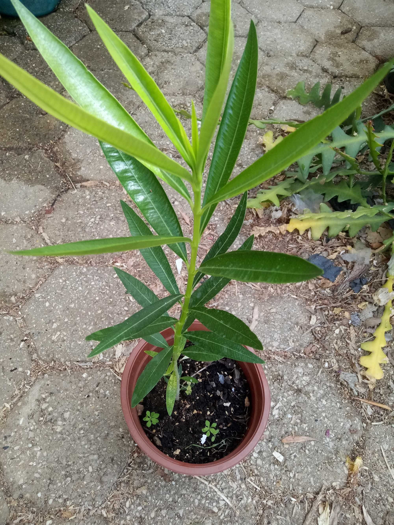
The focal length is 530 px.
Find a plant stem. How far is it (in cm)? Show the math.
Location: (190, 276)
Edge pixels: (175, 399), (201, 177)
Span in the image = sqrt((201 - 175)**2 + (399 - 177)**2) = 224 px
Physical span ~ 18.8 cm
Distance from the camera = focal length * physical span / span in the image = 530 * 18.8 / 224 = 44.5 cm
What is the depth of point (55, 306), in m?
0.786
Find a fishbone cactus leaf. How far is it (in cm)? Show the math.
Location: (315, 95)
Edge pixels: (287, 92), (340, 97)
Span in the image = sqrt((340 - 287)**2 + (97 - 92)**2) = 53 px
Physical span ~ 9.4 cm
Distance from the camera = focal length * physical span / span in the image = 530 * 9.4 / 53 = 94.0 cm
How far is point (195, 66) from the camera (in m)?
1.059
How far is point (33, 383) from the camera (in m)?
0.728
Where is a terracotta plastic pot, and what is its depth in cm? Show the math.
Location: (180, 465)
Edge pixels: (120, 391), (263, 431)
Span in the image = sqrt((263 - 120)**2 + (431 - 391)**2) = 148 px
Physical span ~ 16.5 cm
Distance from the camera = focal length * physical span / span in the image = 530 * 16.5 / 148 = 59.1 cm
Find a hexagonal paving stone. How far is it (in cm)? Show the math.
Location: (308, 419)
Edge pixels: (304, 491), (307, 360)
Span in the image = sqrt((307 - 304)**2 + (491 - 360)**2) = 131 px
Physical span ~ 17.7 cm
Distance from the camera = focal length * physical span / span in the image = 530 * 17.7 / 131 = 71.6 cm
